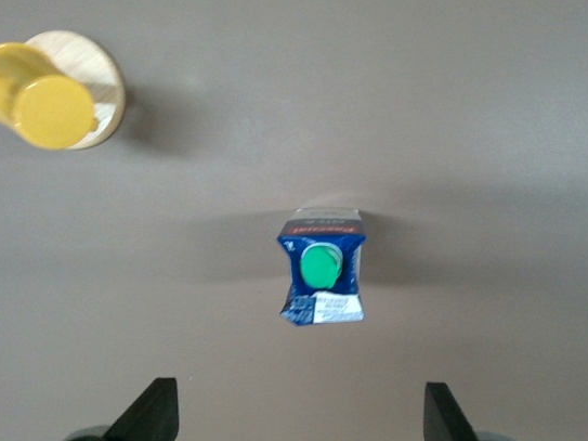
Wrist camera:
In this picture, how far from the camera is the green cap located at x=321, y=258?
Around 31.9cm.
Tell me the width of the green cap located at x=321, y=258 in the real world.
I'd say 3.2cm.
